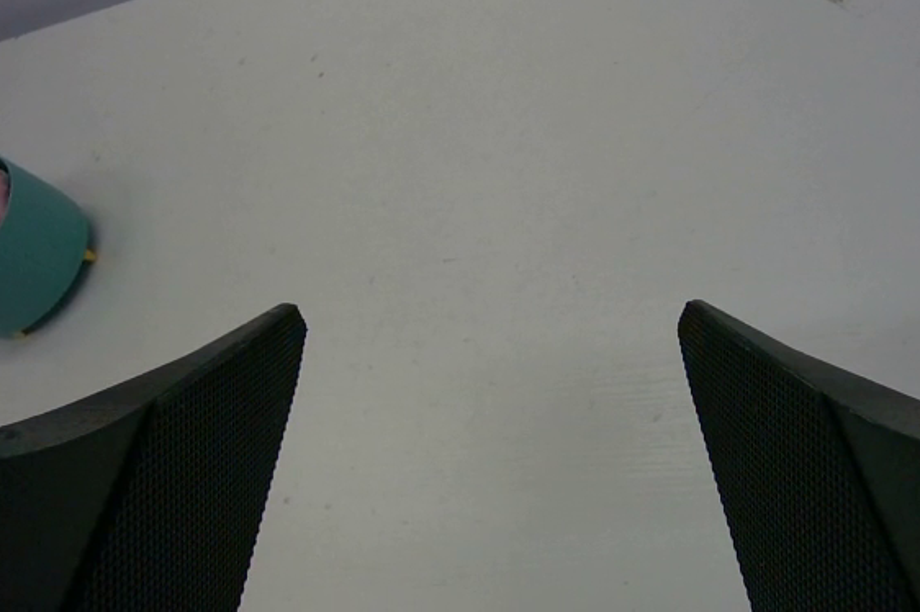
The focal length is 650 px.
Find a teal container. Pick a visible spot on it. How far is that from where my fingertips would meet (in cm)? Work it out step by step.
Where the fingertips would meet: pixel (489, 307), depth ~ 14.9 cm
Teal container: pixel (15, 283), depth ~ 52.1 cm
Forward = object depth - fingertip depth = 52.1 - 14.9 = 37.2 cm
Right of the fingertips ~ -39.2 cm
Down from the fingertips ~ 2.7 cm
Total distance = sqrt(forward**2 + right**2 + down**2) = sqrt(37.2**2 + (-39.2)**2 + 2.7**2) = 54.1 cm
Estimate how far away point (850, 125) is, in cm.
42.0
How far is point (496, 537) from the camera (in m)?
0.37
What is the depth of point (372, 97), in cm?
57.2
